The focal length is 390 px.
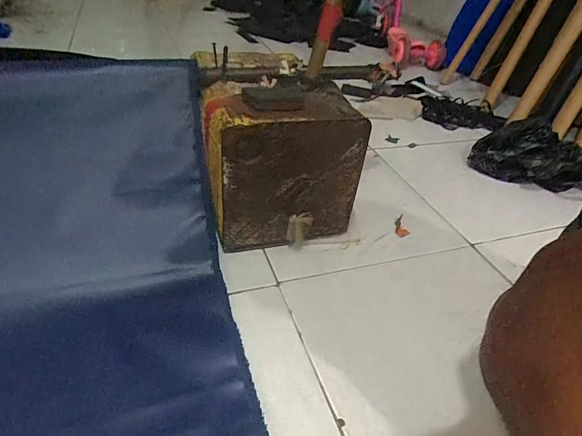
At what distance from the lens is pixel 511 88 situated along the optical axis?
4.410ft

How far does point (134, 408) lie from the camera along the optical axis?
45.6cm

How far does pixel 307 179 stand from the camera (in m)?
0.615

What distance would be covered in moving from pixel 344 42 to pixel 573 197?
1.217 metres

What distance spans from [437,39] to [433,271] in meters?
1.395

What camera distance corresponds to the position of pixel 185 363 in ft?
1.635

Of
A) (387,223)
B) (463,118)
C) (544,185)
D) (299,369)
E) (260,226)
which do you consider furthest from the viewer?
(463,118)

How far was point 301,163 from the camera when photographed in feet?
1.986

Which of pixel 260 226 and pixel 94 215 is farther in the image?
pixel 260 226

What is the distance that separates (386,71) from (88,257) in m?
0.602

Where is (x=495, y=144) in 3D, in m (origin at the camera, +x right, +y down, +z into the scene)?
(0.532, -0.191, 1.012)

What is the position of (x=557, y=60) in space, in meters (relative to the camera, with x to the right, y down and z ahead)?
(0.754, -0.446, 1.099)

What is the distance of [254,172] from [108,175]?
0.715ft

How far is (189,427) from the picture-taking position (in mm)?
436

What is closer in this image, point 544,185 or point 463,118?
point 544,185

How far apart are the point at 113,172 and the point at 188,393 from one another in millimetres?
333

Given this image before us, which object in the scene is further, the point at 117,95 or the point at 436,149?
the point at 436,149

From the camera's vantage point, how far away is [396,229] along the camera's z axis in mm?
758

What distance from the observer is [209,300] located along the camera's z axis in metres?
0.571

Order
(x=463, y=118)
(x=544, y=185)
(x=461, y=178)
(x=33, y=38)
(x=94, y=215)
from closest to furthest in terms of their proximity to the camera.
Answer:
1. (x=94, y=215)
2. (x=544, y=185)
3. (x=461, y=178)
4. (x=463, y=118)
5. (x=33, y=38)

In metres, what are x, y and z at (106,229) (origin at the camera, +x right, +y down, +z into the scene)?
(-0.272, 0.017, 0.574)

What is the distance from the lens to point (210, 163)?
606 millimetres

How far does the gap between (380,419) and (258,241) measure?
0.326 meters
